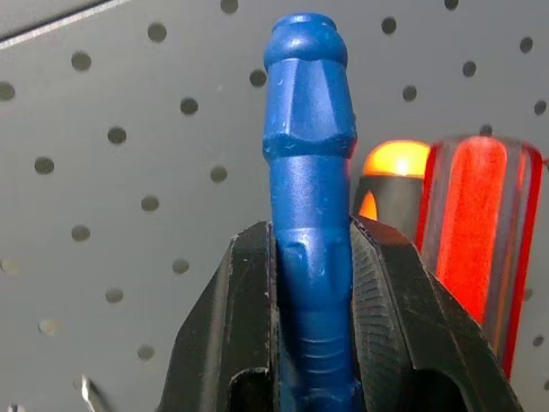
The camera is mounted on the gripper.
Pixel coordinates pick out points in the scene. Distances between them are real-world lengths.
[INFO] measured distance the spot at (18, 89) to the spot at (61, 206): 45 mm.
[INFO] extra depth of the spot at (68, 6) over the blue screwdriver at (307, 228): 62 mm.
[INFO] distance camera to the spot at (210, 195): 178 mm.
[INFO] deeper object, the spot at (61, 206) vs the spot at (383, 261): The spot at (61, 206).
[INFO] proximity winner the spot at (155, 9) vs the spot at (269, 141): The spot at (269, 141).
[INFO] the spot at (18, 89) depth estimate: 156 mm.
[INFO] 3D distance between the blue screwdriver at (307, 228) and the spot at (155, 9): 113 mm.
